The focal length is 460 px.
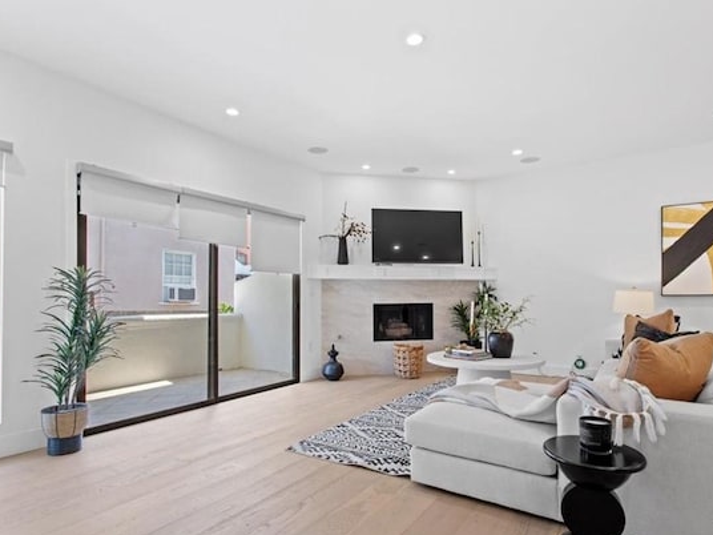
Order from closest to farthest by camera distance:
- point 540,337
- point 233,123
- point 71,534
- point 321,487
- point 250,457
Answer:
point 71,534, point 321,487, point 250,457, point 233,123, point 540,337

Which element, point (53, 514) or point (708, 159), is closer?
point (53, 514)

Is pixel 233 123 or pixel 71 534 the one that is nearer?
pixel 71 534

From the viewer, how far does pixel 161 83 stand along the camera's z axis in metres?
3.59

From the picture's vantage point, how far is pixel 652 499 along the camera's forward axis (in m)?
1.89

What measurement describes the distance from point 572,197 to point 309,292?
3.64m

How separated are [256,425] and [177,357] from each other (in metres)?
1.65

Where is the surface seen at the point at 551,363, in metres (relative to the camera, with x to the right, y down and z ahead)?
(2.54, 1.26, 5.94)

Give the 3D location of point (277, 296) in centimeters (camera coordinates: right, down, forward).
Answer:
(-99, 36, 583)

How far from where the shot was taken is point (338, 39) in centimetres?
295

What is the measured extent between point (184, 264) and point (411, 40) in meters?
3.13

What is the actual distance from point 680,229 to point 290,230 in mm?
4511

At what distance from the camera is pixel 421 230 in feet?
20.8

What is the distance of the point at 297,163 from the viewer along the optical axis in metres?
5.76

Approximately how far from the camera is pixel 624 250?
5484 mm

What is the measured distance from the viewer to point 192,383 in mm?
4896

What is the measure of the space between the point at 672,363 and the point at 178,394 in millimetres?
4239

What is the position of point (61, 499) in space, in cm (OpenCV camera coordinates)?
(-155, 122, 249)

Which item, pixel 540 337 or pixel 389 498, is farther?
pixel 540 337

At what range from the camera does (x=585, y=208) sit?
19.0ft

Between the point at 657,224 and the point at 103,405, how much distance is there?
6.11 metres

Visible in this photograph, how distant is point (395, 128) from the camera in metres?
4.59

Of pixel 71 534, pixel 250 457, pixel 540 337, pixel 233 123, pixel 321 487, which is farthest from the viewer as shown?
pixel 540 337
